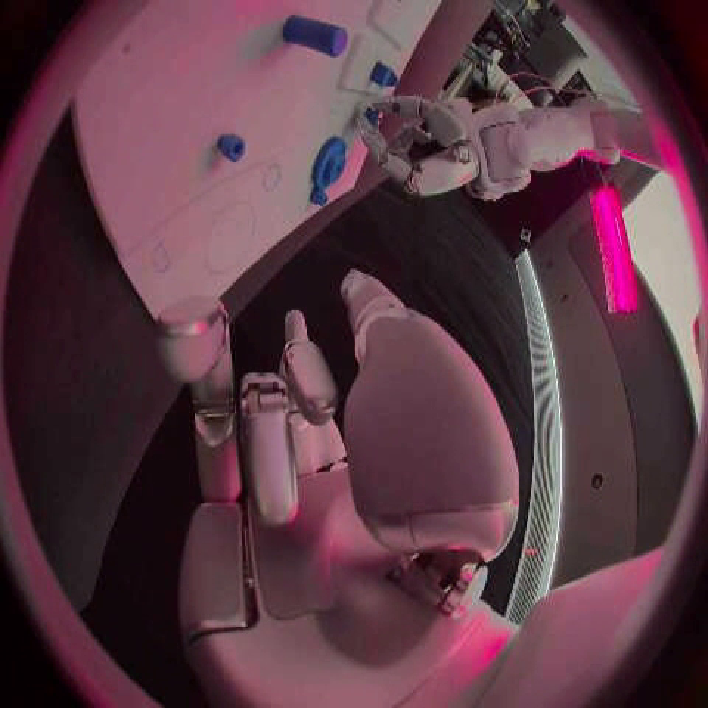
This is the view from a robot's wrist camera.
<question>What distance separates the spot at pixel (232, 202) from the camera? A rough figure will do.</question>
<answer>about 128 millimetres</answer>
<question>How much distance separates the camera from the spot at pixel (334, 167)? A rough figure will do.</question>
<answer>about 209 millimetres</answer>
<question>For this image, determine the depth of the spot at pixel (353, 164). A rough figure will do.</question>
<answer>about 291 millimetres</answer>
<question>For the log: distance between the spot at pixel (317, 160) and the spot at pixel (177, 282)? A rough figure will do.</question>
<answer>about 185 millimetres</answer>
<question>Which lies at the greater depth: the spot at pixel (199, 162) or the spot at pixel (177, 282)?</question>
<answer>the spot at pixel (177, 282)</answer>
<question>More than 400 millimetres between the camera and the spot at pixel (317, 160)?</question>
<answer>no</answer>
